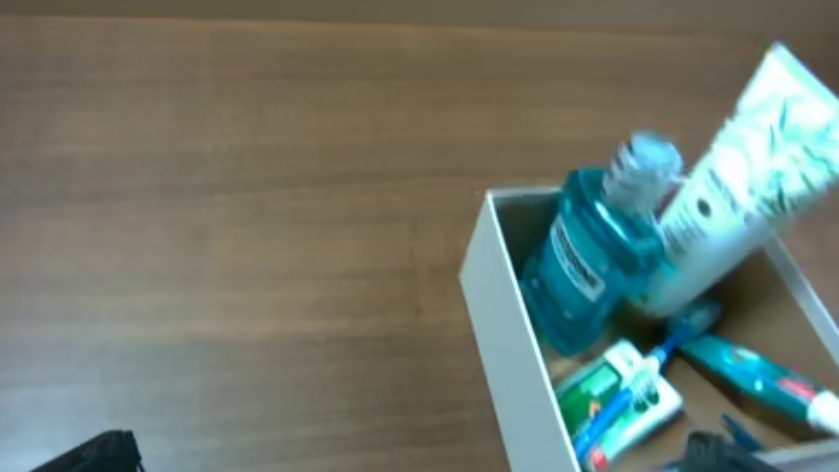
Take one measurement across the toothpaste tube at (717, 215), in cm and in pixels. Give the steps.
Physical size: about 17.5 cm
Opposite edges: (635, 301), (833, 95)
Size in pixels = sqrt((833 - 635)^2 + (301 - 95)^2) = 286 px
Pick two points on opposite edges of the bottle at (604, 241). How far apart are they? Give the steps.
Physical size: about 6.7 cm
Opposite edges: (555, 217), (656, 267)
Size in pixels = sqrt((656 - 555)^2 + (267 - 217)^2) = 113 px
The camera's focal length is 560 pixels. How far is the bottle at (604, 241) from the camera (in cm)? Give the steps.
Depth = focal length * physical size / size in pixels = 560 * 6.7 / 113 = 33.2 cm
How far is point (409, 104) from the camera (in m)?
0.54
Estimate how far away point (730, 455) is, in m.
0.08
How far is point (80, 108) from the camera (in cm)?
49.7
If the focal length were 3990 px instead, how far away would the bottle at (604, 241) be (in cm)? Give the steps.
Depth = focal length * physical size / size in pixels = 3990 * 6.7 / 113 = 236.6 cm
